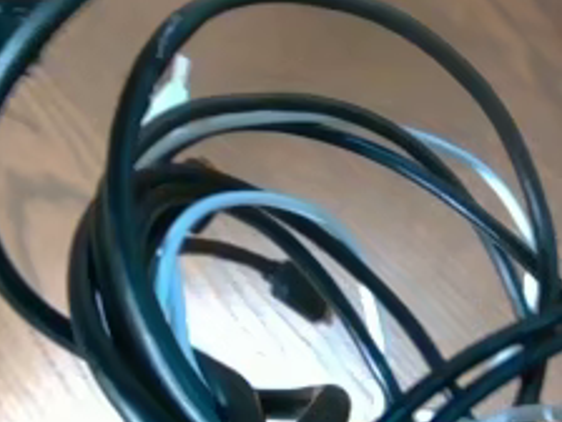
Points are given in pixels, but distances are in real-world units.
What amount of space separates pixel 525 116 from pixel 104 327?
0.980 feet

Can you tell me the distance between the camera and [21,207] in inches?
18.07

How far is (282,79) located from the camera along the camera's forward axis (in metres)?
0.42

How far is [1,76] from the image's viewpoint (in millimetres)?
116

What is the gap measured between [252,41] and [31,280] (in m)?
0.18

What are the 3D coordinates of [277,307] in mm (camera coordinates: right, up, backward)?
(-2, -48, -401)

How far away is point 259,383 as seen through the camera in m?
0.40

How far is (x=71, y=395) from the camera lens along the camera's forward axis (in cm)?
43.1

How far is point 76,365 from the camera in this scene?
43.3cm

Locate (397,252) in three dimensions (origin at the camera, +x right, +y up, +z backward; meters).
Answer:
(0.054, -0.020, -0.384)

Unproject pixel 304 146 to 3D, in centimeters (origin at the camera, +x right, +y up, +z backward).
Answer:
(1.1, 3.1, -40.6)

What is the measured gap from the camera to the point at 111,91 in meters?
0.45

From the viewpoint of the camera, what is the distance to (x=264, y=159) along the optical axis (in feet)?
1.35

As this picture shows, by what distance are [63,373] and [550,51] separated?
292 millimetres

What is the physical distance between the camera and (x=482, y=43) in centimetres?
38.6
